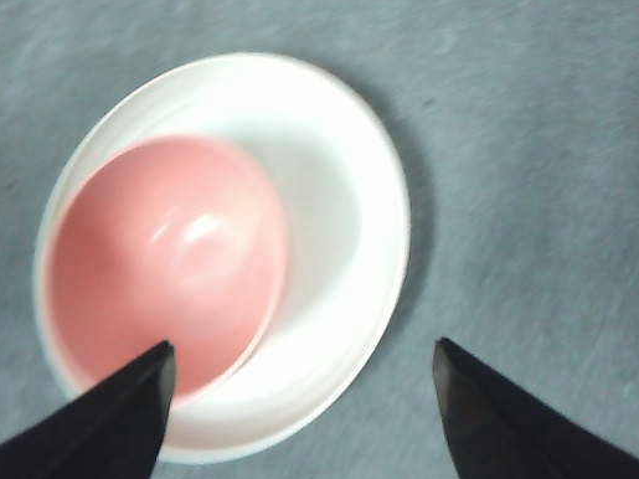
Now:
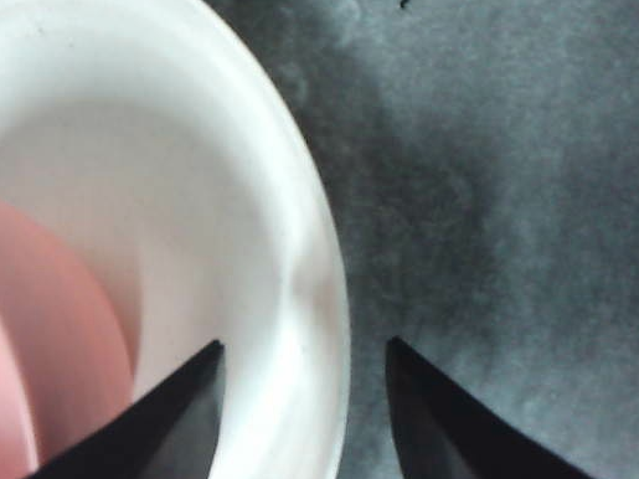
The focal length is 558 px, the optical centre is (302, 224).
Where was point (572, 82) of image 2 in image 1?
[502, 138]
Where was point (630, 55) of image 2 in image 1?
[526, 128]
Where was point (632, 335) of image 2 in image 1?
[530, 245]
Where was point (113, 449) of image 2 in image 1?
on the gripper
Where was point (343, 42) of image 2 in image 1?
[398, 117]
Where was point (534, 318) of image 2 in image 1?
[487, 240]
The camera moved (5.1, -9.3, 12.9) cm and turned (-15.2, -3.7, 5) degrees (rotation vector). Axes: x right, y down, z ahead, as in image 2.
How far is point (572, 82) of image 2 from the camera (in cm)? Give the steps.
Match in image 1: (502, 138)
Lens distortion: small
Without the rotation = (502, 138) rotated by (15.2, 3.7, -5) degrees = (547, -50)
Shift in y = -50 - 82 = -132 px
Pixels from centre = -50 - 224 = -274 px
Depth = (focal length × move down - pixels from centre × move ahead) / shift = (558 × (-9.3) - (-274) × 12.9) / (-132) = (-5189.4 - (-3534.6)) / (-132) = -1654.8 / (-132) = 12.5 cm
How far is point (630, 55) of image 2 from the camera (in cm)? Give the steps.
Match in image 1: (526, 128)
Lens distortion: small
Without the rotation = (526, 128) rotated by (15.2, 3.7, -5) degrees = (575, -66)
Shift in y = -66 - 55 = -121 px
Pixels from centre = -66 - 224 = -290 px
Depth = (focal length × move down - pixels from centre × move ahead) / shift = (558 × (-9.3) - (-290) × 12.9) / (-121) = (-5189.4 - (-3741)) / (-121) = -1448.4 / (-121) = 12.0 cm
